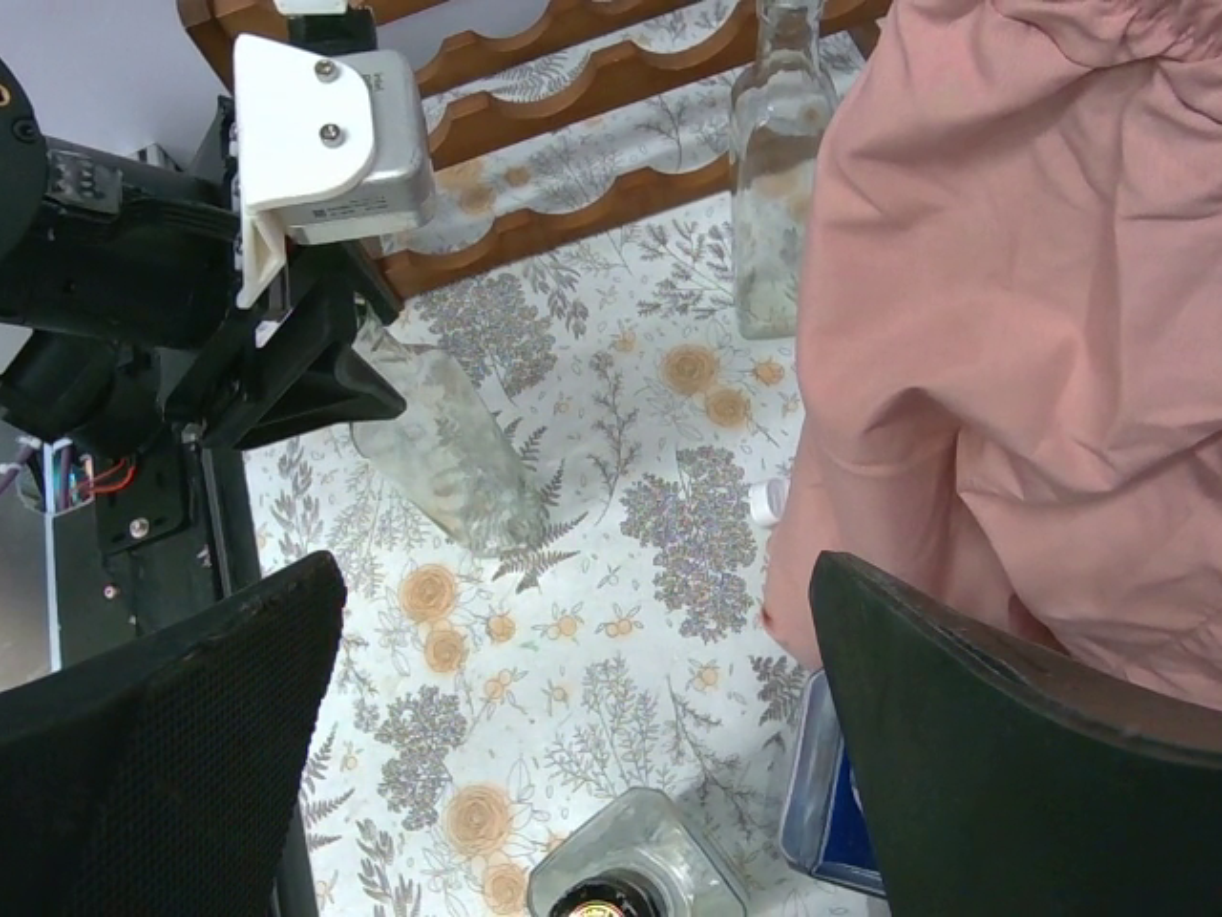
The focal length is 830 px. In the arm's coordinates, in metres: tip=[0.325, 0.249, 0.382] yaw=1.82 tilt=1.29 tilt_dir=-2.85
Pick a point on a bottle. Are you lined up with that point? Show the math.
Bottle: at (438, 449)
Spot straight below the gripper: (694, 751)
Error right in the image ≈ -0.112 m
Error up in the image ≈ 0.135 m
Image right, in the arm's axes = (cos(yaw), sin(yaw)) = (cos(1.82), sin(1.82)) = (-0.247, 0.969)
Image up, in the arm's axes = (-sin(yaw), cos(yaw)) = (-0.969, -0.247)
Move = error right × image right + error up × image up = -0.112 × (-0.247, 0.969) + 0.135 × (-0.969, -0.247) = (-0.103, -0.142) m
Goal = tip + move = (0.325, 0.249) + (-0.103, -0.142) = (0.222, 0.107) m
Length of the move = √((-0.103)² + (-0.142)²) = 0.175 m
Lined up (within 0.02 m)? 0.175 ≥ 0.02, so no
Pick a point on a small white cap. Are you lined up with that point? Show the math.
Small white cap: at (758, 495)
Spot straight below the gripper: (694, 751)
Error right in the image ≈ 0.051 m
Error up in the image ≈ 0.147 m
Image right, in the arm's axes = (cos(yaw), sin(yaw)) = (cos(1.82), sin(1.82)) = (-0.247, 0.969)
Image up, in the arm's axes = (-sin(yaw), cos(yaw)) = (-0.969, -0.247)
Move = error right × image right + error up × image up = 0.051 × (-0.247, 0.969) + 0.147 × (-0.969, -0.247) = (-0.155, 0.013) m
Goal = tip + move = (0.325, 0.249) + (-0.155, 0.013) = (0.170, 0.262) m
Length of the move = √((-0.155)² + 0.013²) = 0.156 m
Lined up (within 0.02 m)? 0.156 ≥ 0.02, so no
